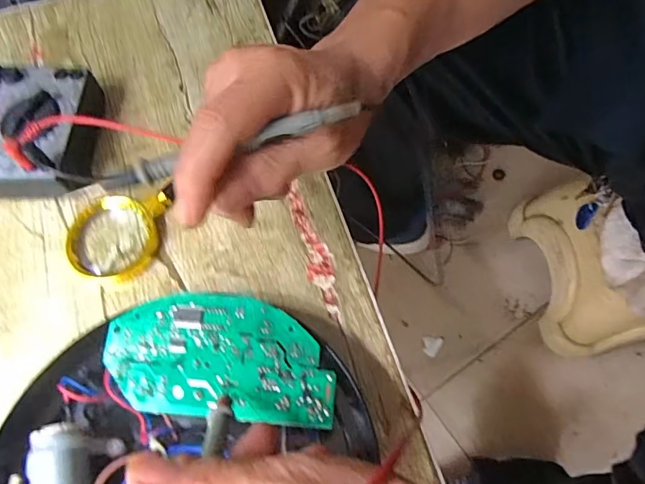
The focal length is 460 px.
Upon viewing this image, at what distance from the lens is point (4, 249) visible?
14.27 inches

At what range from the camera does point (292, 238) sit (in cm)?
35.6

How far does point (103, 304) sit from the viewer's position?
34.2 centimetres

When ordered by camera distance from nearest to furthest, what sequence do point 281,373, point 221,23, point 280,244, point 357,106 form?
1. point 357,106
2. point 281,373
3. point 280,244
4. point 221,23

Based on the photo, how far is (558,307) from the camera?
740 millimetres

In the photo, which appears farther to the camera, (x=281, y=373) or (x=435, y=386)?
(x=435, y=386)

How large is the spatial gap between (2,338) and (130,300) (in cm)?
9.6

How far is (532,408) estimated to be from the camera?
751 millimetres

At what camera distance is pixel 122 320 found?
0.975ft

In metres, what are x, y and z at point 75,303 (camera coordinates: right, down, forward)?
(-0.186, 0.046, 0.344)

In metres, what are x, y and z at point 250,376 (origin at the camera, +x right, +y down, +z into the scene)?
(-0.045, 0.083, 0.284)

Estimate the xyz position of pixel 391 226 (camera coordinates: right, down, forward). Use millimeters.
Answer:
(113, -25, 751)

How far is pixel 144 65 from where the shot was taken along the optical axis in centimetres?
43.6

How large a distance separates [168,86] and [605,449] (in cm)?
80.4

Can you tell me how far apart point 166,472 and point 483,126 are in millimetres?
438

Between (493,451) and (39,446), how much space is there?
0.67 m

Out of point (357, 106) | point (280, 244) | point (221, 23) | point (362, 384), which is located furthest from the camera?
point (221, 23)

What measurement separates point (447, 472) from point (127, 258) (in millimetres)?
583

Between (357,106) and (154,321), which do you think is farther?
(154,321)

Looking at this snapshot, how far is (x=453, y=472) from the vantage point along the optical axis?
69.2 cm

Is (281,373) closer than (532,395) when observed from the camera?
Yes

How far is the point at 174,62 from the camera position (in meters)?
0.43

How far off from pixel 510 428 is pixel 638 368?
9.89 inches
